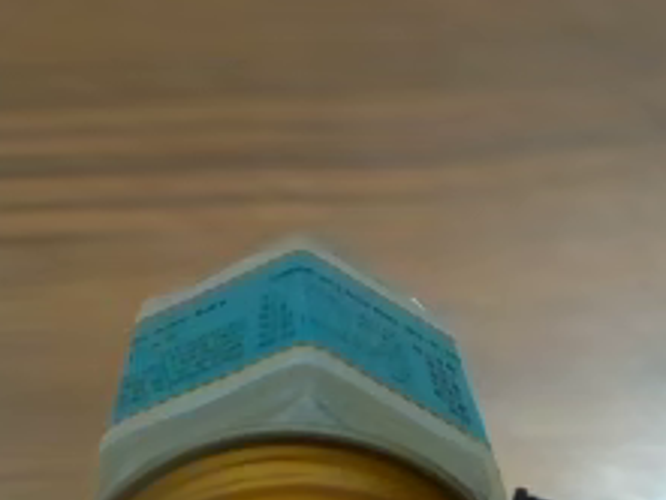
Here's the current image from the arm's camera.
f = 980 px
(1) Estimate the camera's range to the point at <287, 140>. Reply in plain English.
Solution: The distance between the lens and the point at <287, 140> is 269 mm.
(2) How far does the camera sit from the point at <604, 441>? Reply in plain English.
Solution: Relative to the camera, the point at <604, 441> sits at a depth of 288 mm.
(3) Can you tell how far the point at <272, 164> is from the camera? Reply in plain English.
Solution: The distance from the camera to the point at <272, 164> is 270 mm.
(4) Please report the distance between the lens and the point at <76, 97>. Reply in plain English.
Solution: The distance from the camera to the point at <76, 97> comes out to 264 mm.
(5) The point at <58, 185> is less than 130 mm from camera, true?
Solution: no
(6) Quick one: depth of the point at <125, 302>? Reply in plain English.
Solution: The point at <125, 302> is at a depth of 274 mm.
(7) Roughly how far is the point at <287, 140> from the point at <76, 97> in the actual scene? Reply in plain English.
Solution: The vector from the point at <287, 140> to the point at <76, 97> has a length of 60 mm.
